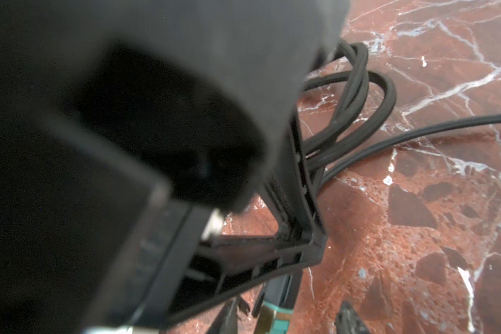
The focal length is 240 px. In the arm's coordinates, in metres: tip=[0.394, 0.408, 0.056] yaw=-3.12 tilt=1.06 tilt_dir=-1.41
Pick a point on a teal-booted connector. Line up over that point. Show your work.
Teal-booted connector: at (275, 316)
Spot straight below the gripper: (281, 311)
Error right in the image ~ -0.001 m
Error up in the image ~ -0.002 m
Image right, in the arm's axes = (cos(yaw), sin(yaw)) = (cos(-3.12), sin(-3.12)) = (-1.000, -0.022)
Image up, in the arm's axes = (-sin(yaw), cos(yaw)) = (0.022, -1.000)
Move = error right * image right + error up * image up = -0.001 * (-1.000, -0.022) + (-0.002) * (0.022, -1.000) = (0.001, 0.002) m
Target = tip + move = (0.394, 0.408) + (0.001, 0.002) = (0.395, 0.410) m
Distance to move = sqrt(0.001**2 + 0.002**2) = 0.002 m
Lined up before the move (within 0.02 m)? 0.002 < 0.02, so yes
